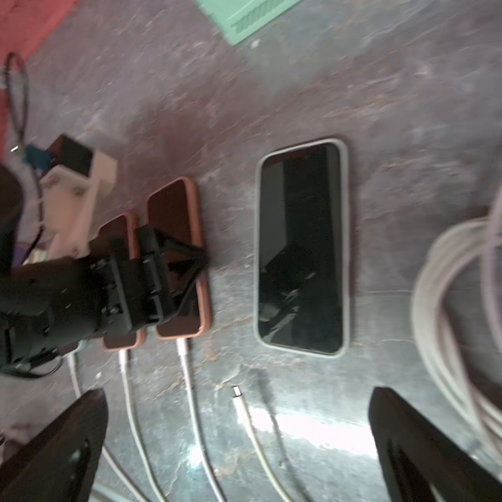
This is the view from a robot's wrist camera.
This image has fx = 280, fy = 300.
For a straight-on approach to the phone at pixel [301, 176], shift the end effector 53 mm right and 33 mm up.
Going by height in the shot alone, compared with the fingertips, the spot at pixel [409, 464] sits lower.
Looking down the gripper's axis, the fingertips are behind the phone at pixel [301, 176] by 165 mm.
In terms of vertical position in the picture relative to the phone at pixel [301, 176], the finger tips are further down.
